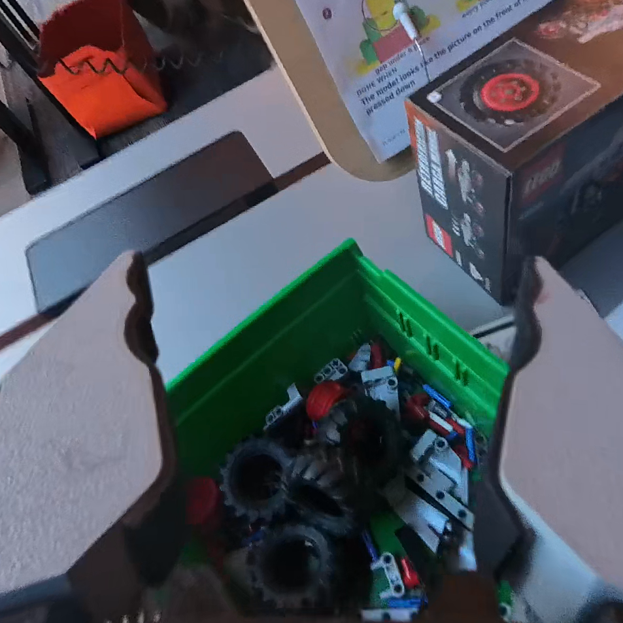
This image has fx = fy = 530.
Q1. How much more depth does point (605,342) have than point (47,573) (cm)? Just the number.
A1. 3.2

Q2. The orange bin at (95,65) is how far from the camera (cm)? Just the number.
A2. 165.7

Q3. please estimate depth for point (229,95)
[cm] Just the number.
A3. 59.6

